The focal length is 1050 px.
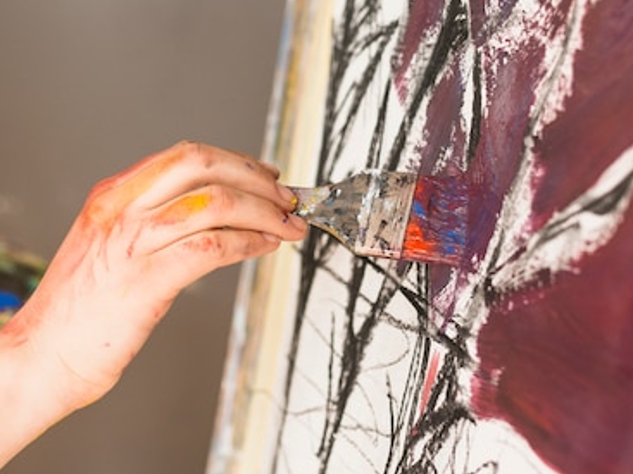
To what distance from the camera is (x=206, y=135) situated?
1.70 m

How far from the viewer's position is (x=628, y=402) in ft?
1.35

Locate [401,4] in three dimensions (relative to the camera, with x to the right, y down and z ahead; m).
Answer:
(0.06, -0.16, 0.71)

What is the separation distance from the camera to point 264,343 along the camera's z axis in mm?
914

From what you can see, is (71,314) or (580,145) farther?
(71,314)

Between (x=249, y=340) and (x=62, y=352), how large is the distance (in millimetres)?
228

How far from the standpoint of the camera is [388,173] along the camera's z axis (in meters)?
0.62

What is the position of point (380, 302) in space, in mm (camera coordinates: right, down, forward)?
(41, 42, 684)

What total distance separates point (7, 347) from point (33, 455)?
1207 mm

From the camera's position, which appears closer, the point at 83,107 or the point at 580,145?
the point at 580,145

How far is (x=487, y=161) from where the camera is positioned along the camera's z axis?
1.83 ft

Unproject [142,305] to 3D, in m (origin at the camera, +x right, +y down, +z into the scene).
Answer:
(-0.12, 0.05, 0.70)

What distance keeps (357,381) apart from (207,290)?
1.06m

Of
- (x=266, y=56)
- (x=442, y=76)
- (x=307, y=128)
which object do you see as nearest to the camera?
(x=442, y=76)

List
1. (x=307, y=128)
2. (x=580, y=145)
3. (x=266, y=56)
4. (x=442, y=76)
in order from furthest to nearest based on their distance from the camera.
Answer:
(x=266, y=56)
(x=307, y=128)
(x=442, y=76)
(x=580, y=145)

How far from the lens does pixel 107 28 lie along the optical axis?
174cm

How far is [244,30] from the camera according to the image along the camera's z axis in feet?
5.39

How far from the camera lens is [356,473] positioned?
2.26 feet

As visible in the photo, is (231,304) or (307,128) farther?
(231,304)

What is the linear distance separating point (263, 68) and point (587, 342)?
1264 millimetres

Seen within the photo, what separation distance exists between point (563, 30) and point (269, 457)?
494 millimetres

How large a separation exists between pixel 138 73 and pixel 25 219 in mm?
375

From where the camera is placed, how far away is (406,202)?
1.97 ft
